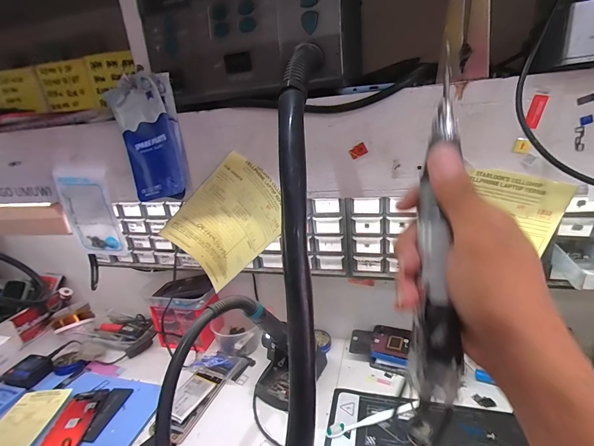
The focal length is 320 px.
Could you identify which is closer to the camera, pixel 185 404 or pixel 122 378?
pixel 185 404

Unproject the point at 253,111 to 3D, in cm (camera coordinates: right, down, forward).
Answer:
(-4.4, -11.1, 31.9)

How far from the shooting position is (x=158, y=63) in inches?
12.85

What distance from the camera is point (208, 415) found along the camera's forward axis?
1.973 ft

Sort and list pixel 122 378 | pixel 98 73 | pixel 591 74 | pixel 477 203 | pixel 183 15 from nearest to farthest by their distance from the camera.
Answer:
pixel 477 203 → pixel 591 74 → pixel 183 15 → pixel 98 73 → pixel 122 378

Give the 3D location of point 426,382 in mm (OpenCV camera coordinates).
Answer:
(90, 111, 224)

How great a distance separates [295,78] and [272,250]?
15.55 inches

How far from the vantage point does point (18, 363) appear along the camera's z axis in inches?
28.37

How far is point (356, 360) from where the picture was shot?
0.69 m

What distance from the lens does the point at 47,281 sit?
0.90 m

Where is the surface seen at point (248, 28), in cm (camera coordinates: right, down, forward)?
(-4.3, -17.2, 28.4)

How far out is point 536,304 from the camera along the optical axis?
173mm

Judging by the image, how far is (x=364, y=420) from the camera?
560mm

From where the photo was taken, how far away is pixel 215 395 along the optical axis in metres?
0.64

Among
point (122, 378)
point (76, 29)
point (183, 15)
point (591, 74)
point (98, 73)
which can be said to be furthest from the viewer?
point (122, 378)

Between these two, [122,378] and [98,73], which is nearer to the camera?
[98,73]

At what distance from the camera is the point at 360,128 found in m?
0.29

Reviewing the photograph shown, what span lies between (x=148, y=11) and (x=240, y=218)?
8.71 inches

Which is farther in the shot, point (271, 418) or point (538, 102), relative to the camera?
point (271, 418)

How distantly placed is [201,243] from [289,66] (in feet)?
0.78

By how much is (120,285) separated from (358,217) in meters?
0.74

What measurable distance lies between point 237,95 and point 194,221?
151 mm

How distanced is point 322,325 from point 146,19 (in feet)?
2.17
